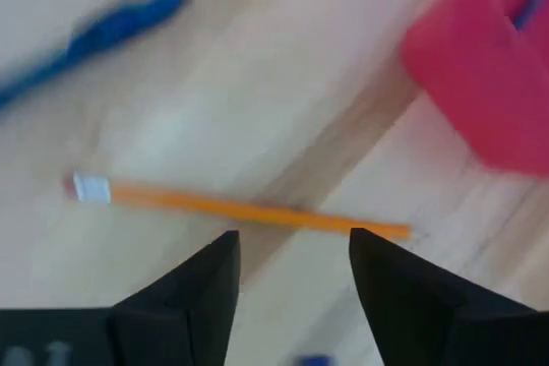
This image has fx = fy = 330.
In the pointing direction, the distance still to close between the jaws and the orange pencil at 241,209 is 2.2 in.
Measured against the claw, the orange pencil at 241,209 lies left.
